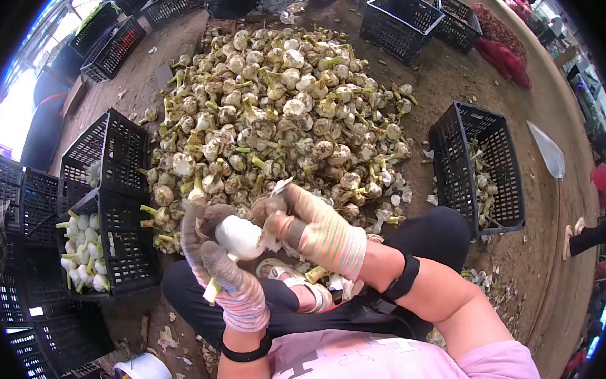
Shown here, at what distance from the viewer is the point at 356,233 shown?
214 millimetres

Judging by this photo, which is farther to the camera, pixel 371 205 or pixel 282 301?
pixel 371 205

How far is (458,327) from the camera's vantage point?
0.583ft

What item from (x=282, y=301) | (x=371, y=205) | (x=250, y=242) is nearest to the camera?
(x=250, y=242)

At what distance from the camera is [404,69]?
80.4cm

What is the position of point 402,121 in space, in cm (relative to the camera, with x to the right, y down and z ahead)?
(40.2, -28.0, 76.3)

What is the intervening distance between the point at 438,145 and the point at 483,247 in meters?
0.487

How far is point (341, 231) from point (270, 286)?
404mm

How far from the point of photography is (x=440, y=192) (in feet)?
2.230

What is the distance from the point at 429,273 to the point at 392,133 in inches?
23.37

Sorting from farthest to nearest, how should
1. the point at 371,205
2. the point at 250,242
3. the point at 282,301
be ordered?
the point at 371,205 > the point at 282,301 > the point at 250,242

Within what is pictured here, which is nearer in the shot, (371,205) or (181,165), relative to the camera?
(181,165)

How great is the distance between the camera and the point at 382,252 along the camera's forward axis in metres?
0.216

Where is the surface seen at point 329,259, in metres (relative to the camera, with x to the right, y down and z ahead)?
(0.026, 0.068, 0.198)

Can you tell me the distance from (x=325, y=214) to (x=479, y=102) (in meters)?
1.205

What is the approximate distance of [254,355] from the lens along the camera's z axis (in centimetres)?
21.2

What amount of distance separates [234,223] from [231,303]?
83mm

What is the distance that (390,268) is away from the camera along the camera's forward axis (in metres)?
0.212

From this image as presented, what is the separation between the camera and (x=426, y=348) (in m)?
0.173

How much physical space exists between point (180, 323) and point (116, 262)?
1.007 ft

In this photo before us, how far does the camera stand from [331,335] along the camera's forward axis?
273mm

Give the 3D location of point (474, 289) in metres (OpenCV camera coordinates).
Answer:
(0.237, 0.132, 0.195)

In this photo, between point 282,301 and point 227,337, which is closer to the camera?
point 227,337
